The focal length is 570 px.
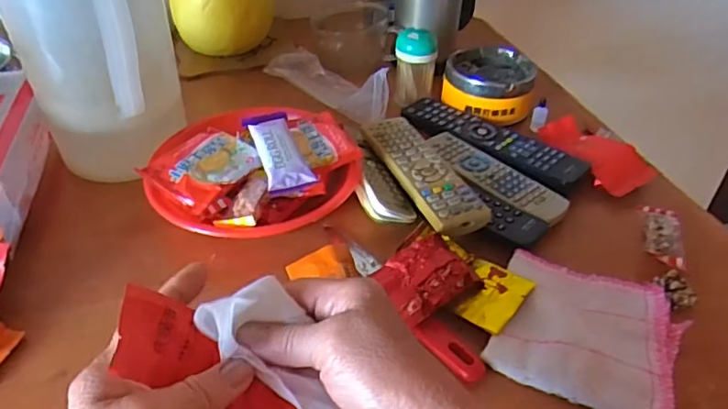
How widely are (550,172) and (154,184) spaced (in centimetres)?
35.9

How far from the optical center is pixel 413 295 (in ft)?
1.368

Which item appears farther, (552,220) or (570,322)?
(552,220)

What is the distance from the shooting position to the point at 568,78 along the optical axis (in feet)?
3.578

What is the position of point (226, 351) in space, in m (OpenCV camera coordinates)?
(-0.071, 0.076, 0.294)

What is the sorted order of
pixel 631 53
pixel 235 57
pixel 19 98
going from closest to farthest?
pixel 19 98 < pixel 235 57 < pixel 631 53

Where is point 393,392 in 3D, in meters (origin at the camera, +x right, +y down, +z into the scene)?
(0.014, 0.089, 0.269)

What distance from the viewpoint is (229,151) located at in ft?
1.679

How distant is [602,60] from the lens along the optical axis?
3.597 ft

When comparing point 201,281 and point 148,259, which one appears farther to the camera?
point 148,259

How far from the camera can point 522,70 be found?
2.162 feet

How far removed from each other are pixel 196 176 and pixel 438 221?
0.208 m

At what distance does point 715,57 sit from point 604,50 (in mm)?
341

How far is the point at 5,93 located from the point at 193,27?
0.816 ft

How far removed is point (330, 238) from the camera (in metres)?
0.500

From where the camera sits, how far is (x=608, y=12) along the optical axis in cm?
104.6

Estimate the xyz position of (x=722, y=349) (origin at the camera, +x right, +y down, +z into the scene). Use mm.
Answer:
(256, 104, 405)

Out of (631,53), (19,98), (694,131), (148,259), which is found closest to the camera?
(148,259)

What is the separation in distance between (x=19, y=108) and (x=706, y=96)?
1.361 metres

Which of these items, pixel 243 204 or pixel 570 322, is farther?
pixel 243 204

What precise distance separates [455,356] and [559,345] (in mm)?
73

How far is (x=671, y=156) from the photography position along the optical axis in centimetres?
139.0

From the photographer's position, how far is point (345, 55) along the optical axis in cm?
75.3
